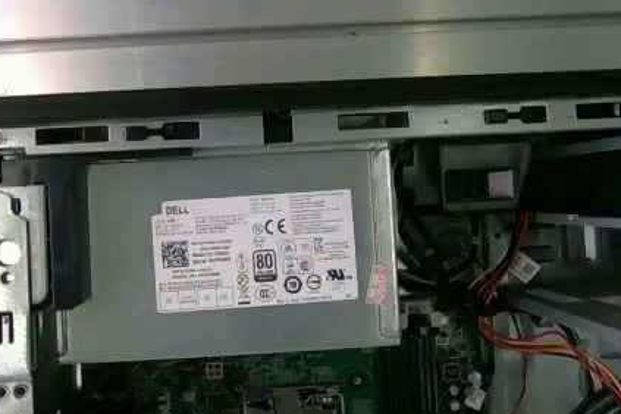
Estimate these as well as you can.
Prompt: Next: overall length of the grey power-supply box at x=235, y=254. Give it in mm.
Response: Around 117 millimetres long.

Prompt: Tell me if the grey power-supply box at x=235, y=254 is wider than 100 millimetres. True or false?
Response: False

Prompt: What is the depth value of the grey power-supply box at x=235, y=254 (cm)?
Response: It's about 22 centimetres away.

